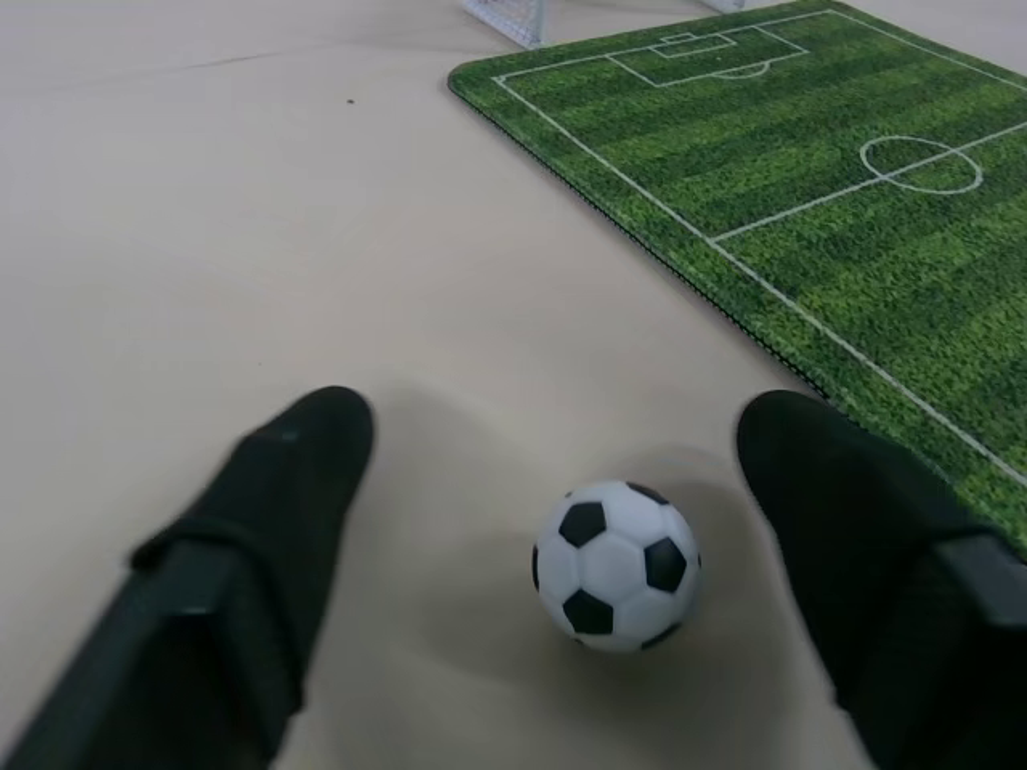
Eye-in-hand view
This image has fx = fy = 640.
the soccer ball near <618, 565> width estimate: 2cm
